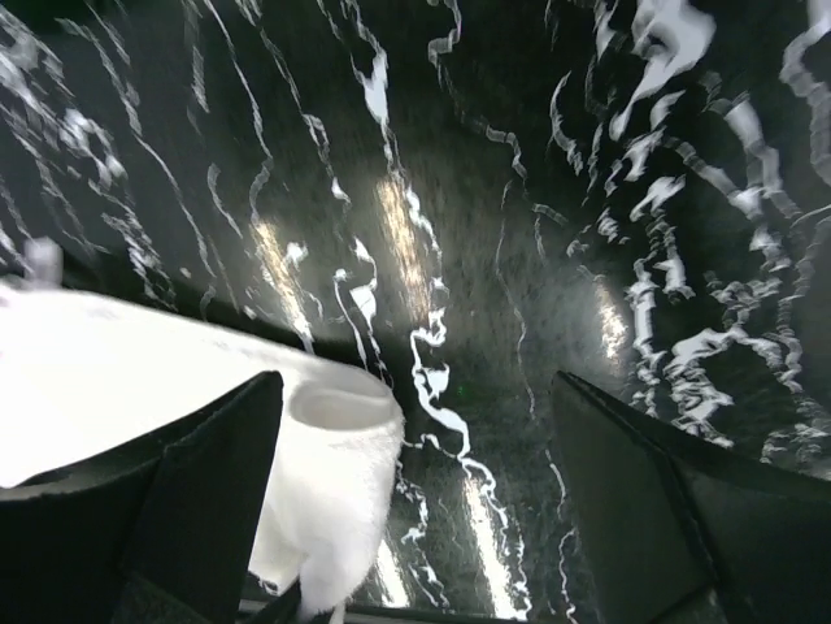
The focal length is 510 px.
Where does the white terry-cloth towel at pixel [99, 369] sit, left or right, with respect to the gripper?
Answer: left
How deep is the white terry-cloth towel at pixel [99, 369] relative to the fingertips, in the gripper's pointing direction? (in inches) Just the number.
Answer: 5.0
